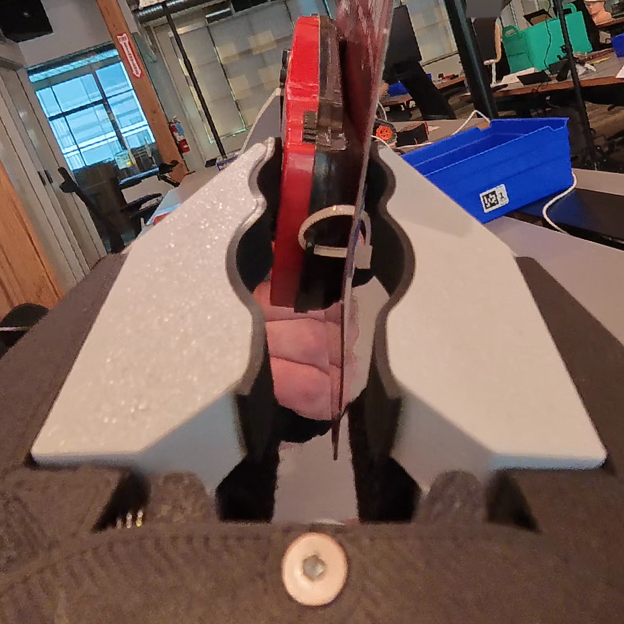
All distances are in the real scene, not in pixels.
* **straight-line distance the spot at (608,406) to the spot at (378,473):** 33.0 centimeters
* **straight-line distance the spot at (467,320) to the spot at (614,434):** 2.3 centimeters
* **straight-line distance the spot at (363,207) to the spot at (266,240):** 3.2 centimeters
